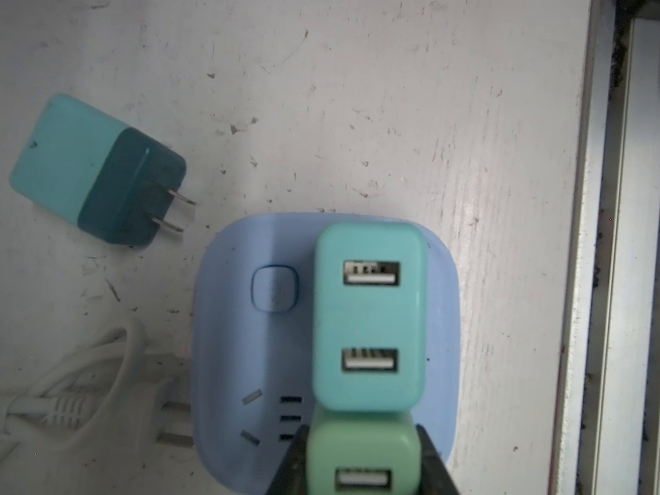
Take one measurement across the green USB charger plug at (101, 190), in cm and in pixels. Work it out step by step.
Physical span ≈ 4.1 cm
Edge pixels: (82, 229), (133, 128)
Apparent span = sqrt((133 - 82)^2 + (229 - 128)^2) = 113 px
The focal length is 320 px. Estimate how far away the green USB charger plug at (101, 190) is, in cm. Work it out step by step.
Depth = focal length * physical span / apparent span = 320 * 4.1 / 113 = 11.6 cm
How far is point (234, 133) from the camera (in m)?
0.146
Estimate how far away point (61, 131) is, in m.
0.121
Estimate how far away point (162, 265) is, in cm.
14.5
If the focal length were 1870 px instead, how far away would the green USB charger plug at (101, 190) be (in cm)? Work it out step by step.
Depth = focal length * physical span / apparent span = 1870 * 4.1 / 113 = 67.8 cm
